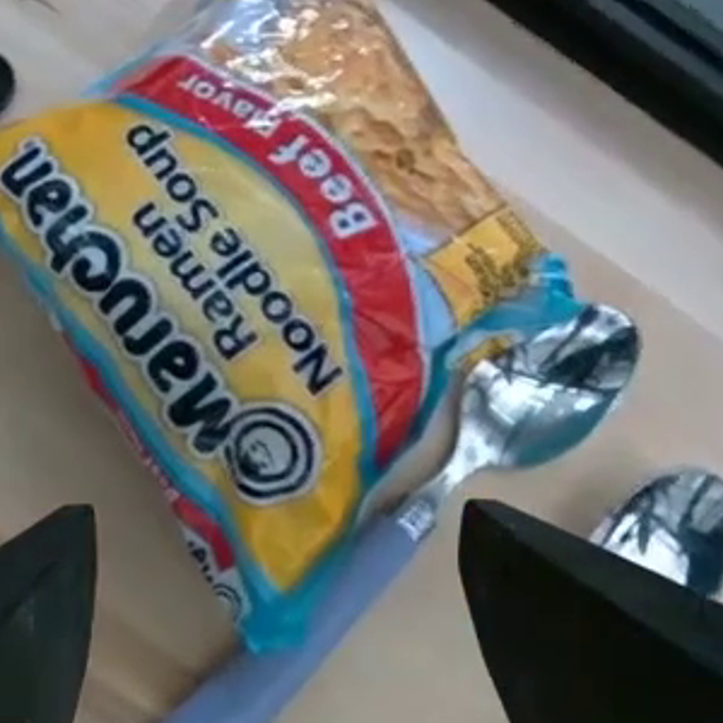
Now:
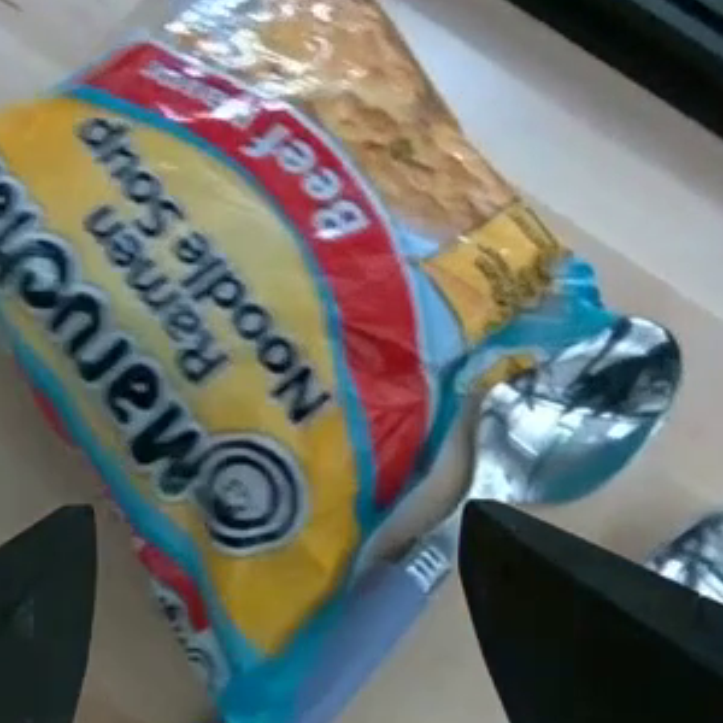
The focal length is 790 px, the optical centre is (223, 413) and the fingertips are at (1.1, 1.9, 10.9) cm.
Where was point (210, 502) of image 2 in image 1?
[238, 459]
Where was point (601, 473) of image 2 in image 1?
[568, 440]
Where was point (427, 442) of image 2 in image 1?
[420, 411]
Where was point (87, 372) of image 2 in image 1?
[133, 347]
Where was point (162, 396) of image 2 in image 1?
[199, 369]
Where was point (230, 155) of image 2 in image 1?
[257, 161]
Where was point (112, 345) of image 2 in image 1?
[155, 324]
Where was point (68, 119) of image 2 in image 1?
[114, 123]
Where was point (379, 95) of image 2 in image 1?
[386, 109]
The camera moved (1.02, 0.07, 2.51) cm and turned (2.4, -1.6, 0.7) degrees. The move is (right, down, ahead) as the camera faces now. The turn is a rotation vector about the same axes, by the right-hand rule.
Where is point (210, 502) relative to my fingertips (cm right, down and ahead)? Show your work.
Same point in image 1: (238, 459)
Lens distortion: small
Without the rotation = (238, 459) rotated by (-2.4, 1.6, -0.7) degrees = (261, 492)
Disparity in x = 261 - 210 = 51 px
Pixels from centre = 261 - 223 = 38 px
Depth = (focal length × move right - pixels from centre × move ahead) / disparity = (790 × 1.02 - 38 × 2.51) / 51 = (805.8 - 95.38) / 51 = 710.42 / 51 = 13.9 cm
Right of the camera = (x - centre x) × depth / focal length = (210 - 223) × 13.9 / 790 = -0.2 cm
Down from the camera = (y - centre y) × depth / focal length = (502 - 413) × 13.9 / 790 = 1.6 cm
Offset = (right, down, depth) - fingertips = (-0.2, 1.6, 13.9) - (1.1, 1.9, 10.9) = (-1.3, -0.3, 3.0) cm
Is that point where the fingertips would close? no
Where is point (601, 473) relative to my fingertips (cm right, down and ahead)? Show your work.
Same point in image 1: (568, 440)
Lens distortion: small
Without the rotation = (568, 440) rotated by (-2.4, 1.6, -0.7) degrees = (596, 469)
Disparity in x = 596 - 601 = -5 px, too small to triangulate
Depth by eye ≈ 18.6 cm
Right of the camera = (x - centre x) × depth / focal length = (601 - 223) × 18.6 / 790 = 8.9 cm
Down from the camera = (y - centre y) × depth / focal length = (473 - 413) × 18.6 / 790 = 1.4 cm
Offset = (right, down, depth) - fingertips = (8.9, 1.4, 18.6) - (1.1, 1.9, 10.9) = (7.8, -0.5, 7.7) cm
Is that point where the fingertips would close? no
